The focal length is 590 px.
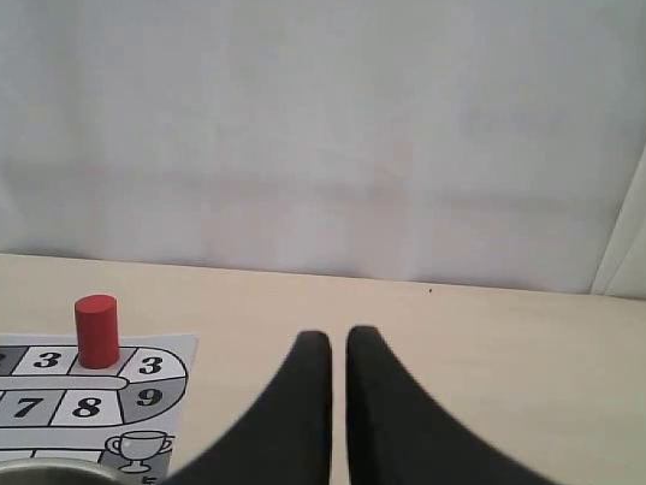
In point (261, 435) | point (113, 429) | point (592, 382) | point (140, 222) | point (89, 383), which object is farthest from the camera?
point (140, 222)

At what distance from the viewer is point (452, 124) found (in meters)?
0.656

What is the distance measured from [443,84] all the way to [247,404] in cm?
38.9

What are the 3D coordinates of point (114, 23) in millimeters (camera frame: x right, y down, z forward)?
(-216, -227, 614)

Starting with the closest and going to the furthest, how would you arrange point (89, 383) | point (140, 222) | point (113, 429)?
point (113, 429) < point (89, 383) < point (140, 222)

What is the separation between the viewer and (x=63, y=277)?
2.194ft

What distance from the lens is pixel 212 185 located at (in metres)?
0.687

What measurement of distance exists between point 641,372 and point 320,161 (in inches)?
15.31

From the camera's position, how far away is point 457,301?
691 mm

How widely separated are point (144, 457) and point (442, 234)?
42.4 centimetres

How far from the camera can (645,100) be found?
646mm

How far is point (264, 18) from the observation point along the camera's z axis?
61.1cm

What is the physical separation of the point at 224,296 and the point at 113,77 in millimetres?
265

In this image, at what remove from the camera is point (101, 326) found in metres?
0.502

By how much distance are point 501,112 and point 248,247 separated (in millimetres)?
328

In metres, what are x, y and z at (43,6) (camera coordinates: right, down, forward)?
(-0.287, -0.242, 0.608)

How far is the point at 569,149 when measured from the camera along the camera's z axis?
0.668 m

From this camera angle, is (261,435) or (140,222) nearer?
(261,435)

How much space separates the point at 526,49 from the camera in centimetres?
62.4

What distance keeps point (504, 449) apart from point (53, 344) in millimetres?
398

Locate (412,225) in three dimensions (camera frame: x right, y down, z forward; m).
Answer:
(0.106, -0.020, 0.705)

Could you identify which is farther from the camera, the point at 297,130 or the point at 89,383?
the point at 297,130

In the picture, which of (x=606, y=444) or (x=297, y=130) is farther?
(x=297, y=130)
